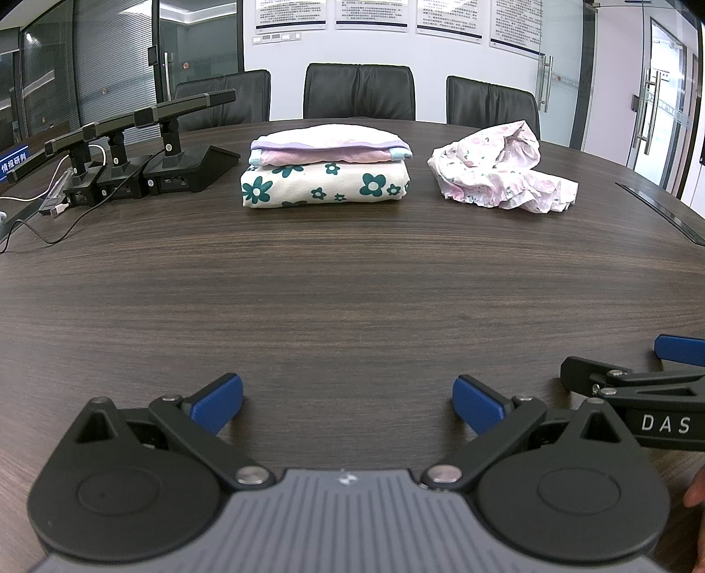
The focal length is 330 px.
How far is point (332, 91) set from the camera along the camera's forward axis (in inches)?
48.50

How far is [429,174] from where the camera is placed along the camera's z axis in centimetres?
44.6

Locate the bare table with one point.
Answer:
[353, 287]

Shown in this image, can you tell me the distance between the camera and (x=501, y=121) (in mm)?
1322

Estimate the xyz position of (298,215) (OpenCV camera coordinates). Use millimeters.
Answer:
(-53, -85, 325)

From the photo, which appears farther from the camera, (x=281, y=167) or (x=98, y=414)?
(x=281, y=167)

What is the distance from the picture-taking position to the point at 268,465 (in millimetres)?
130

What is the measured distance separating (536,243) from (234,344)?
0.951 ft

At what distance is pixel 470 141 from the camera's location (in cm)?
46.2

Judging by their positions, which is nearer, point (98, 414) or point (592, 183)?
point (98, 414)

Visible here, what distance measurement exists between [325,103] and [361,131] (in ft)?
3.706

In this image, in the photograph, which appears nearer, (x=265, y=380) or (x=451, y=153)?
(x=265, y=380)

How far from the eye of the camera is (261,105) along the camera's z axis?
1244 mm

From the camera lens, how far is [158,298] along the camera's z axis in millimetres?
220

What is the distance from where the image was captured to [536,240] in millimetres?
299

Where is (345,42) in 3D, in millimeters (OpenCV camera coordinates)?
(-46, -2252, 2281)

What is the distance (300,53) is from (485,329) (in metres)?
3.099

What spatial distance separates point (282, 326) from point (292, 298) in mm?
27
